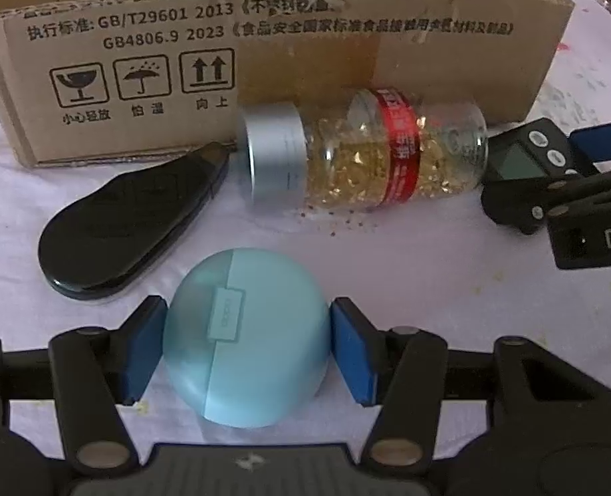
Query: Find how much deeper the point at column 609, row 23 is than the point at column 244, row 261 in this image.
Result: 19.8 centimetres
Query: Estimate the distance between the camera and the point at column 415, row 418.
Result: 7.3 centimetres
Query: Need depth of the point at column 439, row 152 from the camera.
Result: 17.3 centimetres
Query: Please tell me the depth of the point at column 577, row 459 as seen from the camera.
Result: 5.8 centimetres
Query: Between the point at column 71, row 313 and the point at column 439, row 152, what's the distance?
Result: 14.2 centimetres
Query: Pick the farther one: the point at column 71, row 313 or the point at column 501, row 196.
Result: the point at column 501, row 196
